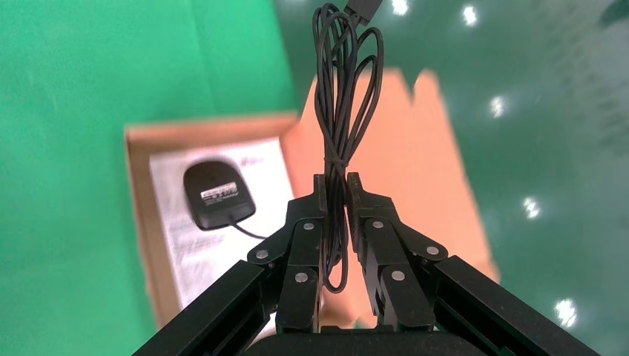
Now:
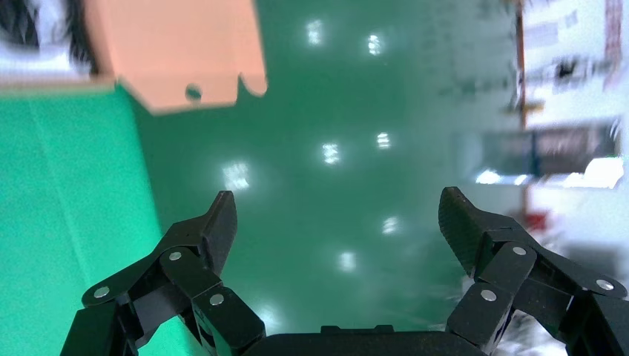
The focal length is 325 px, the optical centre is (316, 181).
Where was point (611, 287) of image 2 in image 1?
on the gripper
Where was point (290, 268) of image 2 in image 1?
out of view
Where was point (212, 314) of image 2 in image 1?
on the gripper
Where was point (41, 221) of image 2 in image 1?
out of view
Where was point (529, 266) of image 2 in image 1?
on the gripper
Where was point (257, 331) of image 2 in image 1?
on the gripper
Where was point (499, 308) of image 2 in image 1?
on the gripper
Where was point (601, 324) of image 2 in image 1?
on the gripper
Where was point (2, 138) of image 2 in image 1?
out of view
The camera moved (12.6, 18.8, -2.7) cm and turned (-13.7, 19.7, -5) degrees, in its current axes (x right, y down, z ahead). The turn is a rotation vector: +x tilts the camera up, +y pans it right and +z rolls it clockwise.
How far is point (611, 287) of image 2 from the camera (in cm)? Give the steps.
In image 1: it moves with the camera, so can't triangulate
Estimated depth ~ 8.7 cm
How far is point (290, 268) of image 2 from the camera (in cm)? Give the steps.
In image 1: out of view, so can't triangulate
Estimated depth ~ 55.0 cm
